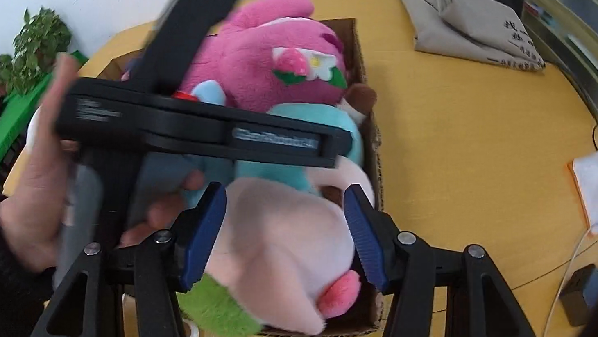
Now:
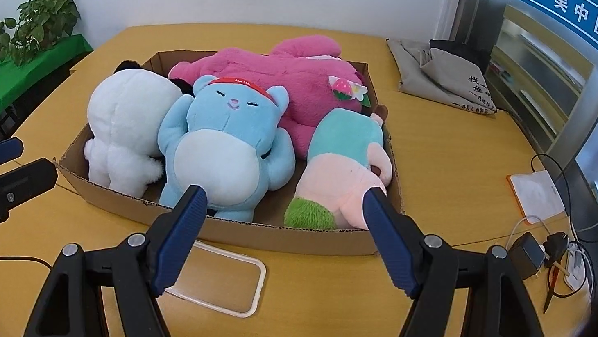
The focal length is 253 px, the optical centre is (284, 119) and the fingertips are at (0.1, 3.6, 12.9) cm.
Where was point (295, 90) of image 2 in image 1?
[233, 78]
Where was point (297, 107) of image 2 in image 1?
[240, 103]
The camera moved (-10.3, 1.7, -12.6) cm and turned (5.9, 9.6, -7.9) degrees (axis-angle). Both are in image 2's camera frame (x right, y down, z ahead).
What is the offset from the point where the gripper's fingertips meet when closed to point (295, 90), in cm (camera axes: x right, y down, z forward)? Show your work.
Same point in image 1: (233, 78)
Lens distortion: small
Corrected for the turn = (233, 78) rotated by (-5.9, -9.6, 7.9) degrees = (193, 93)
Disparity in x = 193 - 295 = -102 px
Pixels from centre = 193 - 284 = -91 px
Depth = (focal length * move right - pixels from centre * move ahead) / disparity = (253 * (-10.3) - (-91) * (-12.6)) / (-102) = (-2605.9 - 1146.6) / (-102) = -3752.5 / (-102) = 36.8 cm
Right of the camera = (x - centre x) * depth / focal length = (295 - 284) * 36.8 / 253 = 1.6 cm
Down from the camera = (y - centre y) * depth / focal length = (90 - 119) * 36.8 / 253 = -4.2 cm
Offset = (right, down, depth) - fingertips = (1.6, -4.2, 36.8) - (0.1, 3.6, 12.9) = (1.5, -7.8, 23.9) cm
Between the fingers? no
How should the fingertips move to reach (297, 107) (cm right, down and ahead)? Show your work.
Same point in image 1: (240, 103)
Lens distortion: small
Corrected for the turn = (240, 103) rotated by (-5.9, -9.6, 7.9) degrees = (196, 120)
Disparity in x = 196 - 297 = -101 px
Pixels from centre = 196 - 284 = -88 px
Depth = (focal length * move right - pixels from centre * move ahead) / disparity = (253 * (-10.3) - (-88) * (-12.6)) / (-101) = (-2605.9 - 1108.8) / (-101) = -3714.7 / (-101) = 36.8 cm
Right of the camera = (x - centre x) * depth / focal length = (297 - 284) * 36.8 / 253 = 1.9 cm
Down from the camera = (y - centre y) * depth / focal length = (107 - 119) * 36.8 / 253 = -1.7 cm
Offset = (right, down, depth) - fingertips = (1.9, -1.7, 36.8) - (0.1, 3.6, 12.9) = (1.8, -5.3, 23.9) cm
Between the fingers? no
